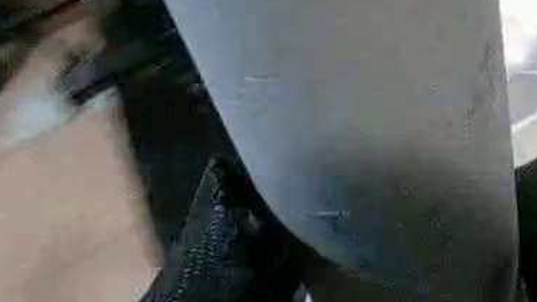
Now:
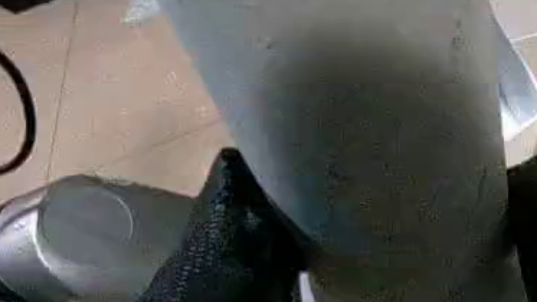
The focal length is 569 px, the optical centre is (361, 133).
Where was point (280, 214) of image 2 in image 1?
on the gripper
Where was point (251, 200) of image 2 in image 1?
on the gripper
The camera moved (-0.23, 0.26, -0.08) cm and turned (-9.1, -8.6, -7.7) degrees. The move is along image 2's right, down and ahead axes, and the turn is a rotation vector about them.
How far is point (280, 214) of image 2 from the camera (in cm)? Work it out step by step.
Match in image 1: it moves with the camera, so can't triangulate
Depth by eye ≈ 9.1 cm
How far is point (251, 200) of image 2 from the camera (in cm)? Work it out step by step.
Match in image 1: it moves with the camera, so can't triangulate
Depth by eye ≈ 8.8 cm
